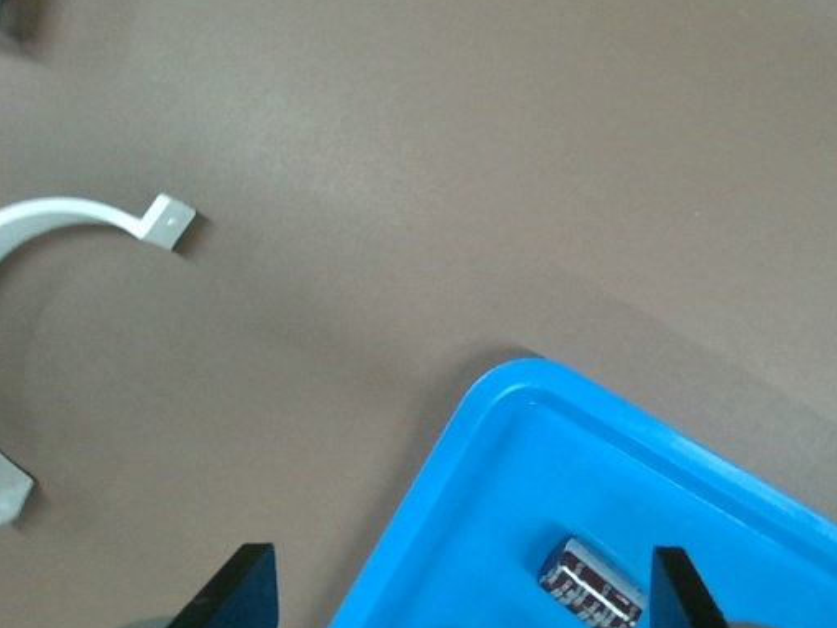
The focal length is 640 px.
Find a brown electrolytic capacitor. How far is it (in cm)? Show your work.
Location: (576, 577)
Edges: (552, 556), (634, 624)
Apparent span = sqrt((634 - 552)**2 + (624 - 556)**2) = 107 px
Real span ~ 4.9 cm
Distance from the camera = focal length * real span / apparent span = 640 * 4.9 / 107 = 29.3 cm
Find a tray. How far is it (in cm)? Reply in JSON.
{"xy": [543, 459], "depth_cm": 32.8}
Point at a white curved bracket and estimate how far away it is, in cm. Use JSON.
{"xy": [2, 484], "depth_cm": 33.2}
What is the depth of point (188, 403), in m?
0.34
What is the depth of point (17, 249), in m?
0.34
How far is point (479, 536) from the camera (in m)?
0.33
